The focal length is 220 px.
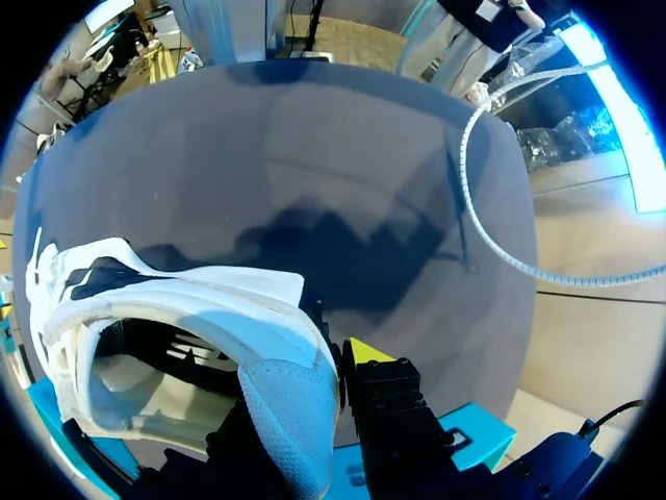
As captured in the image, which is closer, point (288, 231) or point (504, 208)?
point (288, 231)

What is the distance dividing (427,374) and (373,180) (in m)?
0.30

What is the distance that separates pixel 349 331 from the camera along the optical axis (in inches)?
10.41

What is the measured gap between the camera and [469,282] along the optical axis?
306 mm

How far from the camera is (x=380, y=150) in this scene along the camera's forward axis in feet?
0.92

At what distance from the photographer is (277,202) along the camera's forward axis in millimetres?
252

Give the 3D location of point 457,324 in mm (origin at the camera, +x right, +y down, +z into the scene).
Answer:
(202, 111, 300)

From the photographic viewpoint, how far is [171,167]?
0.730ft

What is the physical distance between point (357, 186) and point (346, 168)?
2.9cm

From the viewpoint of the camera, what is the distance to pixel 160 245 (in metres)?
0.22

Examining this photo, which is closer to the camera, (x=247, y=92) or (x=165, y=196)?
(x=165, y=196)

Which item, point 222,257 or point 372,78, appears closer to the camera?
point 222,257

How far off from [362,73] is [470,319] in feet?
1.50

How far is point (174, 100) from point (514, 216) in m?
0.67

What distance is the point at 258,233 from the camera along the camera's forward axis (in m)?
0.25

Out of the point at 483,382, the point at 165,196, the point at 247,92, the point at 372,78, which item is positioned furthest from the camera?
the point at 483,382

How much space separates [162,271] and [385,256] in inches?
11.41

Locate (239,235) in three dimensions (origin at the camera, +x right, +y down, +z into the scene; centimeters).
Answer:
(-10.7, -2.3, 24.2)

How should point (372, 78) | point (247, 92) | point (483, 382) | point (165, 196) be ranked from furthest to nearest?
point (483, 382)
point (372, 78)
point (247, 92)
point (165, 196)

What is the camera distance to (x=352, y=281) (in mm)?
267

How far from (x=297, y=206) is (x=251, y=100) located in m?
0.18

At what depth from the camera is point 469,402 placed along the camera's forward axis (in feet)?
1.02

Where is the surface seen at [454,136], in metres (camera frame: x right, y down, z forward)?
(0.222, -0.214, 0.311)
